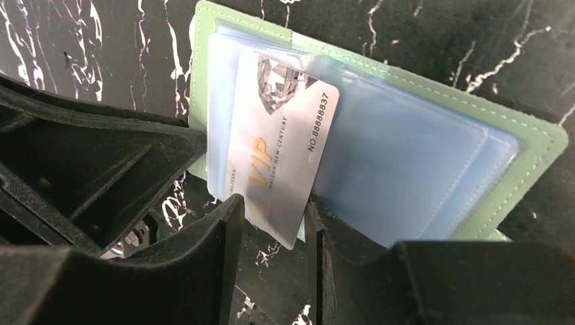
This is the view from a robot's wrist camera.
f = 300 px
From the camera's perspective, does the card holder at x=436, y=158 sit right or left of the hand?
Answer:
right
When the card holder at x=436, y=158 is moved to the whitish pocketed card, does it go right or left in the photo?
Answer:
left
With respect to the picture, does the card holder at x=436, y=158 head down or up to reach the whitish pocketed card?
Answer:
up
